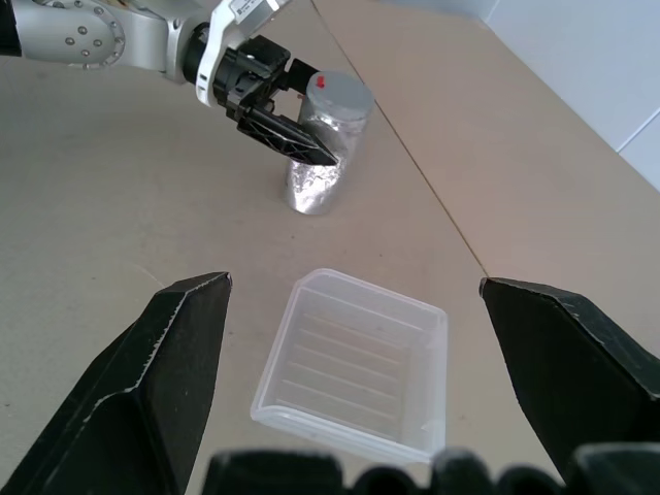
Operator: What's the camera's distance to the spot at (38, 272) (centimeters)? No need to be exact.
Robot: The spot at (38, 272) appears at a camera distance of 26 centimeters.
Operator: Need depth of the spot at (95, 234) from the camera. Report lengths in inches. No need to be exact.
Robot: The spot at (95, 234) has a depth from the camera of 11 inches.
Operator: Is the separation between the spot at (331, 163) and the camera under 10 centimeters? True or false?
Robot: false
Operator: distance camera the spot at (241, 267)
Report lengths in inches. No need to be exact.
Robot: The depth of the spot at (241, 267) is 12 inches.
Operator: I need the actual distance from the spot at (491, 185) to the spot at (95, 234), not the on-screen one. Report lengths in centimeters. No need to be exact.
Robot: As the crow flies, the spot at (491, 185) to the spot at (95, 234) is 40 centimeters.
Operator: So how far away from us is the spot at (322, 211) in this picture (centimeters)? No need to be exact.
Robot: Measured from the camera, the spot at (322, 211) is 36 centimeters away.
